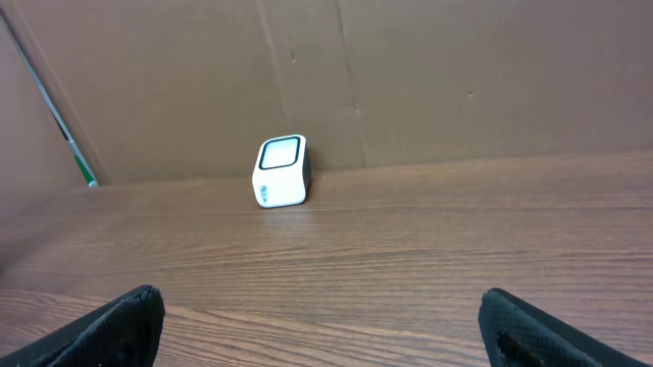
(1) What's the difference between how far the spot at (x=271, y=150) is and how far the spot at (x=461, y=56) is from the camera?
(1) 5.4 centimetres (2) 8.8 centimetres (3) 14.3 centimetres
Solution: 2
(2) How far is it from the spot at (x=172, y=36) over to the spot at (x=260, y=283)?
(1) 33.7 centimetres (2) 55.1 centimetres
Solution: 2
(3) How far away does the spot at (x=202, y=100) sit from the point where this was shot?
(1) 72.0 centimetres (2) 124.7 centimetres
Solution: 1
